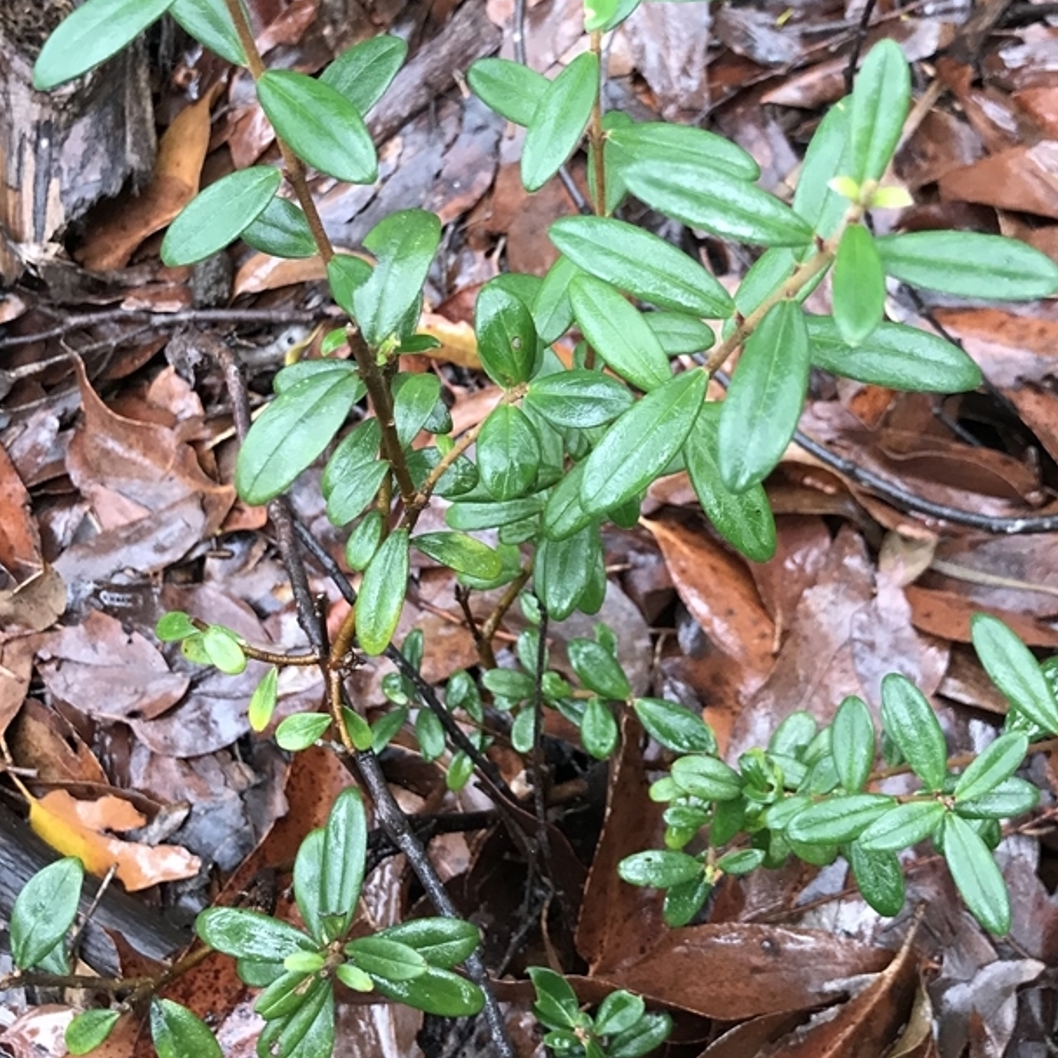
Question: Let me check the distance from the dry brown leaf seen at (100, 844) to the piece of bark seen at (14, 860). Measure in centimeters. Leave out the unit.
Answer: 2.5

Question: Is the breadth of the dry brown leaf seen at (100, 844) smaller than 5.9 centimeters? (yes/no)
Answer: Yes

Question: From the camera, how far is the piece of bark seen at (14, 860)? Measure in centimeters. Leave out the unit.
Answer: 45.5

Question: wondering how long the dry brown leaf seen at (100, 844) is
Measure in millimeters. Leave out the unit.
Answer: 55

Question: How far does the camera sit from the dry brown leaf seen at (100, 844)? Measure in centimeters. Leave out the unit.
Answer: 46.5

